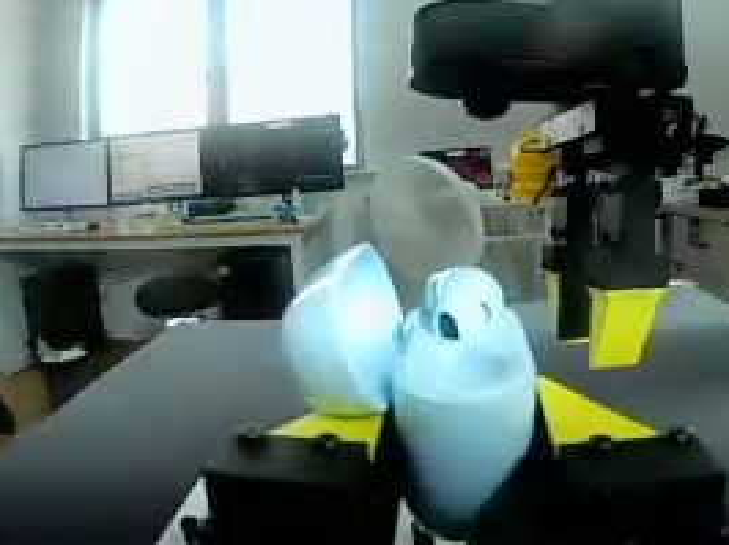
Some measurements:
Q: If you measured from the camera, would the spot at pixel (47, 15) or the spot at pixel (554, 354) be closer?
A: The spot at pixel (554, 354)
Q: Say how far the spot at pixel (554, 354) is from the spot at pixel (47, 15). (Unit: m)
A: Approx. 3.37 m
Q: Where along the depth axis is the spot at pixel (245, 4), counting from the camera? (Unit: m)
A: Approx. 2.81 m
Q: What's the camera depth reading for the spot at pixel (245, 398)? (Unit: m)
A: Approx. 0.49 m
Q: please estimate depth for the spot at pixel (132, 119)
(Unit: m)
A: Approx. 2.94 m
Q: Please verify whether the lens is less than 0.1 m from the spot at pixel (639, 264).
A: No
